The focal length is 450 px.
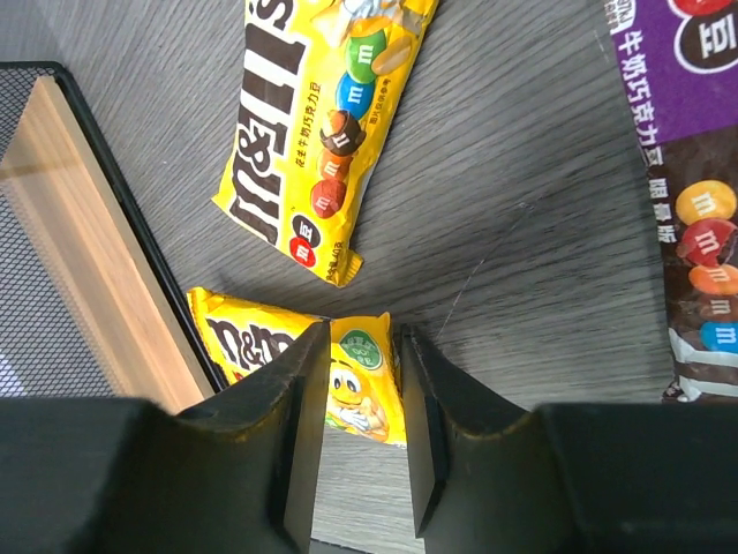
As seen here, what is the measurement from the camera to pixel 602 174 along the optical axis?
0.11m

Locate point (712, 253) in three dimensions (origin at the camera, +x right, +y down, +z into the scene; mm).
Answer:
(64, -4, 84)

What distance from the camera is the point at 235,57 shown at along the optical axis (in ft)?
0.54

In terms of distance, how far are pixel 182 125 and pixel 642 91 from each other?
18.1cm

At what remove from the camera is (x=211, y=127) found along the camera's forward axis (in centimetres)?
18.9

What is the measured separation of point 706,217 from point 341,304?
126 millimetres

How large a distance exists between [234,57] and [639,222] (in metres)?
0.15

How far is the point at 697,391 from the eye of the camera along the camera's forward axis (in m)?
0.10

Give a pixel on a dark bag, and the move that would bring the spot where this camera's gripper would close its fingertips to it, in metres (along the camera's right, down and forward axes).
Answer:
(686, 219), offset (0.062, -0.029, -0.065)

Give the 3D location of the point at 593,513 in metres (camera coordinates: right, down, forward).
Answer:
(0.015, 0.016, 0.030)

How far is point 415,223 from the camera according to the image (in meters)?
0.15

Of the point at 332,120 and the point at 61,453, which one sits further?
the point at 332,120

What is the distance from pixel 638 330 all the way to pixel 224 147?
6.47 inches

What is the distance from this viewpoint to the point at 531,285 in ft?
0.43

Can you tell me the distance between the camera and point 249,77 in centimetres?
12.7

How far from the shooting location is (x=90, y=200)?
0.25 meters

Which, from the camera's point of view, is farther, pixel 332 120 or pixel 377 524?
pixel 377 524

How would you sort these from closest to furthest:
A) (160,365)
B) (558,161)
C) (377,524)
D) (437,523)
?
(437,523), (558,161), (377,524), (160,365)
